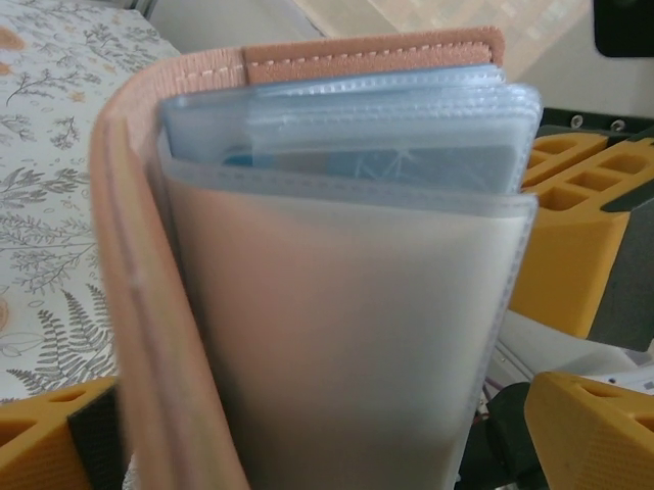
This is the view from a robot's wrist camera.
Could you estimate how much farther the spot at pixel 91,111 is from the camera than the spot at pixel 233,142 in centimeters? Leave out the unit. 36.9
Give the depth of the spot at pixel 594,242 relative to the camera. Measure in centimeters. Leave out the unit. 9.3
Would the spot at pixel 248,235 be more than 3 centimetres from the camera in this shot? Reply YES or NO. YES.
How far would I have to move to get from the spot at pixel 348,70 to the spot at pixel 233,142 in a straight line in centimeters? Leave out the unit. 2.5
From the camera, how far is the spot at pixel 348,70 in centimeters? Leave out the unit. 7.2
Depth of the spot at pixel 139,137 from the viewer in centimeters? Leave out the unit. 6.5
